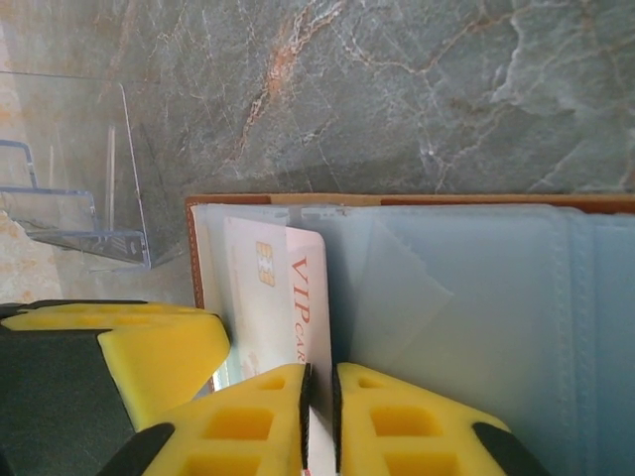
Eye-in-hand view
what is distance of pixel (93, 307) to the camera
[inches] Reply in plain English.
The depth of pixel (93, 307) is 5.5 inches.
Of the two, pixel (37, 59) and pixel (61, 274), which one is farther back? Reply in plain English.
Measured from the camera, the farther of pixel (37, 59) and pixel (61, 274) is pixel (61, 274).
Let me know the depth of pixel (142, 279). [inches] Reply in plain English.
From the lens, pixel (142, 279) is about 9.3 inches away.
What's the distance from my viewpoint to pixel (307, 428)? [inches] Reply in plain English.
In this image, the depth of pixel (307, 428) is roughly 3.4 inches.
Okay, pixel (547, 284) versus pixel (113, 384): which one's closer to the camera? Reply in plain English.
The nearer to the camera, of pixel (547, 284) and pixel (113, 384), is pixel (547, 284).
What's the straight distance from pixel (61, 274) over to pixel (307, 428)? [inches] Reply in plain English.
Between pixel (61, 274) and pixel (307, 428), the distance is 20.8 inches.
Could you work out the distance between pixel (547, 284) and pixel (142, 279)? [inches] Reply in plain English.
Pixel (142, 279) lies at a distance from pixel (547, 284) of about 9.0 inches.
